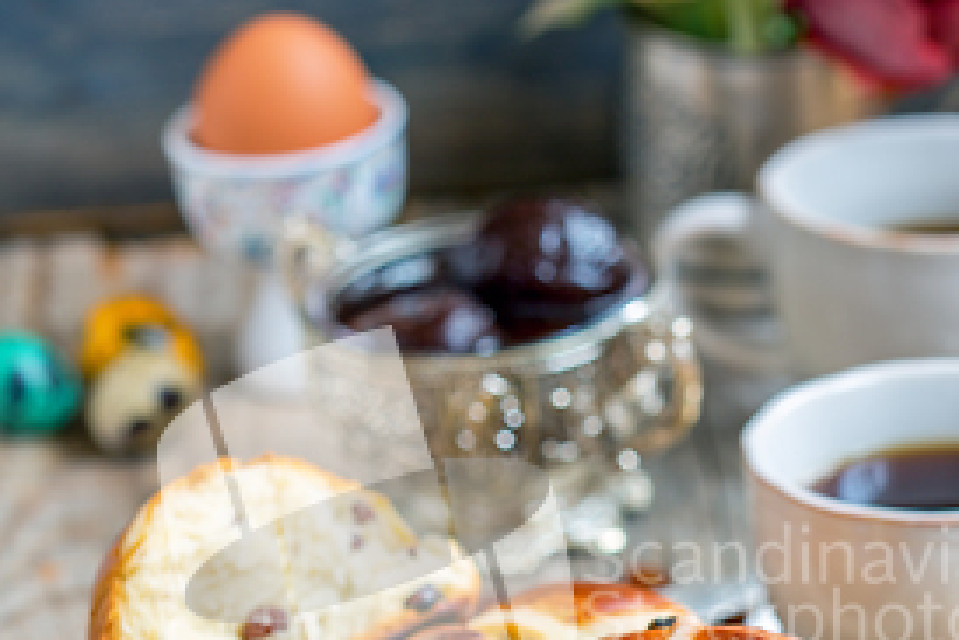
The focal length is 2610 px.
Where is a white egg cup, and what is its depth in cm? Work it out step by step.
Pixel: (281, 197)
Edge pixels: (211, 253), (407, 113)
Span in the image = √((407 - 211)² + (253 - 113)²) = 241 px
Actual span ≈ 6.3 cm
Distance = focal length × actual span / span in the image = 2610 × 6.3 / 241 = 68.2 cm
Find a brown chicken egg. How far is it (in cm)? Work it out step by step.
Pixel: (281, 89)
Edge pixels: (194, 103), (365, 75)
Span in the image = √((365 - 194)² + (103 - 75)²) = 173 px
Actual span ≈ 4.6 cm
Distance = focal length × actual span / span in the image = 2610 × 4.6 / 173 = 69.4 cm
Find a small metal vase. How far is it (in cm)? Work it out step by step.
Pixel: (719, 113)
Edge pixels: (624, 141), (852, 78)
Span in the image = √((852 - 624)² + (141 - 78)²) = 237 px
Actual span ≈ 6.3 cm
Distance = focal length × actual span / span in the image = 2610 × 6.3 / 237 = 69.4 cm
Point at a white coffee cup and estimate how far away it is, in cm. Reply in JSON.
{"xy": [904, 271], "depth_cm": 59.6}
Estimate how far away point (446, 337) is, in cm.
59.2
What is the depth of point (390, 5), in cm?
79.1
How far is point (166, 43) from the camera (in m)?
0.791
